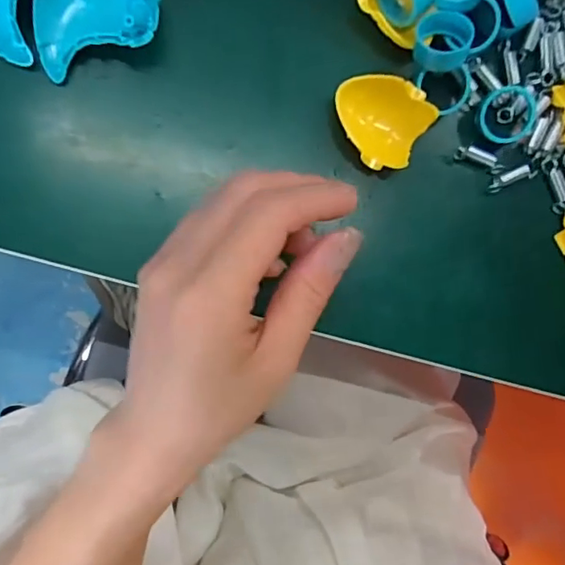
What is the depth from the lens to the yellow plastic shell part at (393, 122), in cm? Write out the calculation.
Edge pixels: (336, 114), (439, 114)
Real size parallel to the image plane ≈ 4.8 cm
Size in the image = 439 - 336 = 103 px
Focal length ≈ 530 px
Depth = focal length · real size / size in the image = 530 · 4.8 / 103 = 24.7 cm
